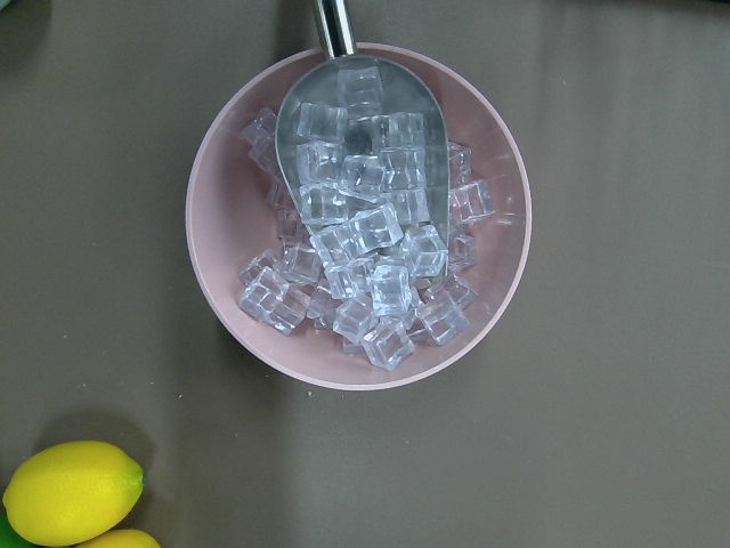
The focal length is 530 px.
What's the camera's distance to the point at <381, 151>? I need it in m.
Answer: 0.312m
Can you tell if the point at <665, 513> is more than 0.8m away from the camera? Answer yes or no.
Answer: no
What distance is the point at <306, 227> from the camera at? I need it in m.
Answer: 0.320m
